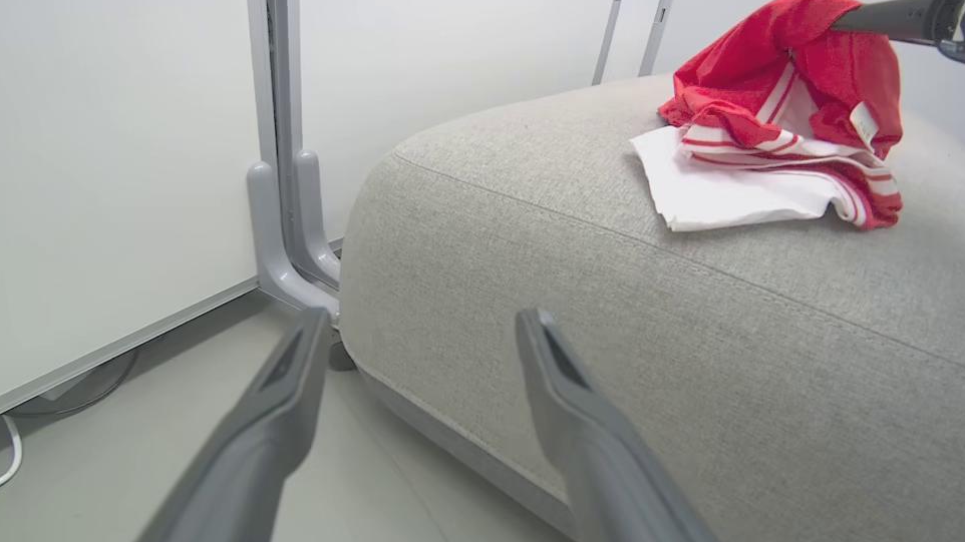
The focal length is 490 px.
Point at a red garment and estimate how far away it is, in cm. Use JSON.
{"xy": [784, 103], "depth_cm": 36.8}
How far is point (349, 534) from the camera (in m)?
0.474
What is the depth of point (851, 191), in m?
0.291
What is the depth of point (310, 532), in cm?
47.2
